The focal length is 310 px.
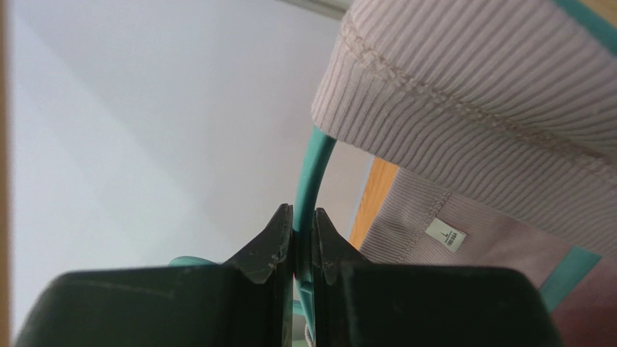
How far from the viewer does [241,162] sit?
735 mm

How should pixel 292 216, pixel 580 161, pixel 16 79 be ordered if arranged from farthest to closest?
pixel 16 79, pixel 292 216, pixel 580 161

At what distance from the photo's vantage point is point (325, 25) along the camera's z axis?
0.677 meters

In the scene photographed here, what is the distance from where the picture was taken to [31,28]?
1.746 feet

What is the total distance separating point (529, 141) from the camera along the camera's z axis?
0.264ft

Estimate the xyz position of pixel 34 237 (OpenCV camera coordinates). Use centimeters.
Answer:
(-60.1, 14.5, 68.3)

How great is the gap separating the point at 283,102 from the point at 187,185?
295 millimetres

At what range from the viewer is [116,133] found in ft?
2.113

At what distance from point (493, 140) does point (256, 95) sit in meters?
0.648

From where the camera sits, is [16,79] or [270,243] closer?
[270,243]

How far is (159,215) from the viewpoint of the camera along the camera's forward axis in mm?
732

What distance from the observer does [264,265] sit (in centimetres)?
7.8

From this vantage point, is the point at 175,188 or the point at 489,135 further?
the point at 175,188

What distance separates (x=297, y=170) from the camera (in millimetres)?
781

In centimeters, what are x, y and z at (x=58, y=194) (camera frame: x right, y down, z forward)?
(-53.0, 4.8, 66.1)

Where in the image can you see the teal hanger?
[313, 170]

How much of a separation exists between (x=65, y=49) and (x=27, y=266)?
0.504 metres

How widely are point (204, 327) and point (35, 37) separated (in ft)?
2.401
